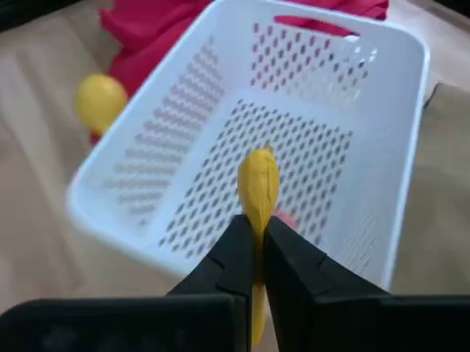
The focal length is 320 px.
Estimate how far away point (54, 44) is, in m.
0.35
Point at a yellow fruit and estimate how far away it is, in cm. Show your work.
Location: (101, 99)
Opposite edges: (82, 121), (114, 79)
Size in pixels = sqrt((114 - 82)^2 + (121 - 79)^2) = 53 px
Physical size ≈ 4.3 cm
Depth = focal length * physical size / size in pixels = 320 * 4.3 / 53 = 26.0 cm
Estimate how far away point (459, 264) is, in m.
0.19
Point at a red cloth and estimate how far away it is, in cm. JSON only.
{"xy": [147, 23], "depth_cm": 30.1}
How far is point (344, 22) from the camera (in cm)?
21.6
